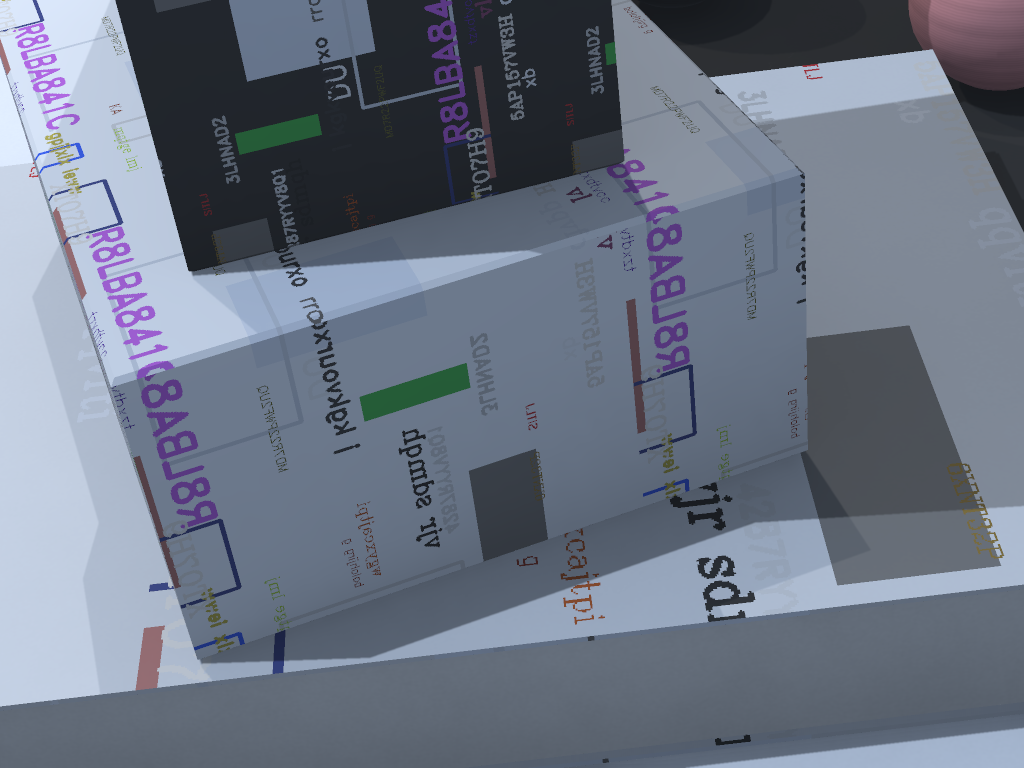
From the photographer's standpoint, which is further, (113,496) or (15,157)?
(15,157)

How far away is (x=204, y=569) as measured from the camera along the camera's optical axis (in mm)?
266

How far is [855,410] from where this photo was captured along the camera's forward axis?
30.4 centimetres

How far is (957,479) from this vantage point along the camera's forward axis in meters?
0.289

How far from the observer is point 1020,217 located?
0.392 meters

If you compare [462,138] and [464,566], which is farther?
[464,566]

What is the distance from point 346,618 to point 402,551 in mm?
14

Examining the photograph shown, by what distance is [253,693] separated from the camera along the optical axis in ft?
0.909

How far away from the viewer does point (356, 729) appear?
0.283 meters

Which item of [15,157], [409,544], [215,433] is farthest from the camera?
[15,157]

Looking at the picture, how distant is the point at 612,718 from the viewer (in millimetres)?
285

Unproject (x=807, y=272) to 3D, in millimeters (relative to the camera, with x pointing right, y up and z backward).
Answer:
(54, 20, -336)

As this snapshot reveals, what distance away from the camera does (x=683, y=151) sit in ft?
0.887

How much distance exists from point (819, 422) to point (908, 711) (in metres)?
0.049

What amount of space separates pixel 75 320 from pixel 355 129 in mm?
117

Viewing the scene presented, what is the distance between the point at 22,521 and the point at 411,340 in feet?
0.292

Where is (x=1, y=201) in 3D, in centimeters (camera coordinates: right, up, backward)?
(-10.8, 3.8, -38.6)

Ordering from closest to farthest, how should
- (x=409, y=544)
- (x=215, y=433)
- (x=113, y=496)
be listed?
1. (x=215, y=433)
2. (x=409, y=544)
3. (x=113, y=496)

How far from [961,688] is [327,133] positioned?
130 millimetres

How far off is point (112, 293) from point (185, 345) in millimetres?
19

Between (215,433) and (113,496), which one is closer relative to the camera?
(215,433)

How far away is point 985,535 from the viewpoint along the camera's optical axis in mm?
278

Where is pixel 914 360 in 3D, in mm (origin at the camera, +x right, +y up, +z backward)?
(69, 4, -313)
